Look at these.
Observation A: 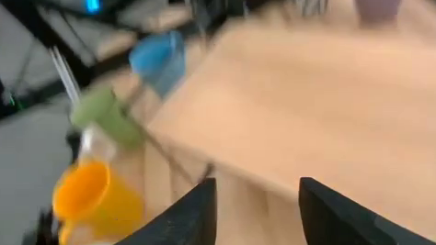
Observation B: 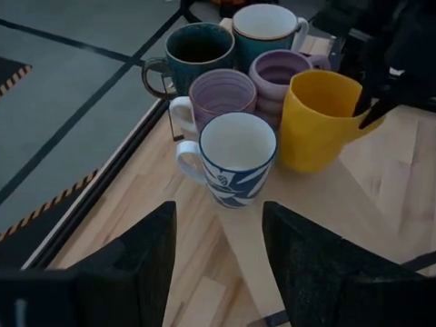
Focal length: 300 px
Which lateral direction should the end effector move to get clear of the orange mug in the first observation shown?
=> right
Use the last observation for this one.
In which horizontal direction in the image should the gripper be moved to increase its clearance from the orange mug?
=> left
